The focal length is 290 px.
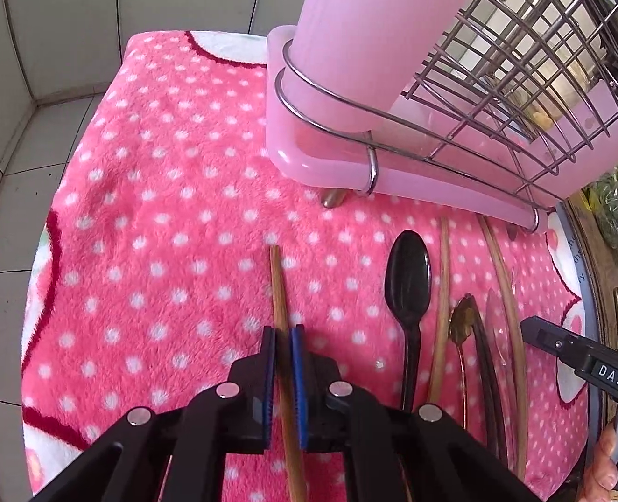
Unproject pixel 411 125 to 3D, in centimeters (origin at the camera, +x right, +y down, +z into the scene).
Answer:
(5.1, -6.1, 12.4)

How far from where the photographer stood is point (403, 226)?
0.178 m

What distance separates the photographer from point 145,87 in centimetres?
14.9

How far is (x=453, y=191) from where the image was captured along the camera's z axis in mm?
159

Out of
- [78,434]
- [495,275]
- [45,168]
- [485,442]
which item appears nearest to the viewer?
[78,434]

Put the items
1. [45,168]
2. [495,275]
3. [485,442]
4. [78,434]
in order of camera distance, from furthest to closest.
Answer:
1. [45,168]
2. [495,275]
3. [485,442]
4. [78,434]

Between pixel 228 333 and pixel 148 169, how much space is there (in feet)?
0.319

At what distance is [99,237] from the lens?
11.1 centimetres

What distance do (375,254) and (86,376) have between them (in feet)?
0.522

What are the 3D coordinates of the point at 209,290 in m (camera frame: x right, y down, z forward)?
(-0.044, 0.018, 0.122)

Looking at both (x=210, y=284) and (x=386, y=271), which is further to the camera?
(x=386, y=271)

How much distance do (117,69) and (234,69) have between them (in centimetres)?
84.2

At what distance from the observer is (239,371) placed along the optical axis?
0.089 metres

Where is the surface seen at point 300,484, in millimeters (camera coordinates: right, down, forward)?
(-1, 101, 94)

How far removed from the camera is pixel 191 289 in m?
0.119

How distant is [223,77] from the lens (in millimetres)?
176

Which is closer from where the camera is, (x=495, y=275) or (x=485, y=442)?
(x=485, y=442)

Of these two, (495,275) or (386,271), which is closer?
(386,271)

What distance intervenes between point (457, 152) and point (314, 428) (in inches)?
7.17

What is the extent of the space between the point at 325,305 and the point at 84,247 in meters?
0.121

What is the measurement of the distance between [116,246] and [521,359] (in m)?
0.280

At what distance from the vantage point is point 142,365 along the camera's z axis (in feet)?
0.320

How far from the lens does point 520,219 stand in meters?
0.188
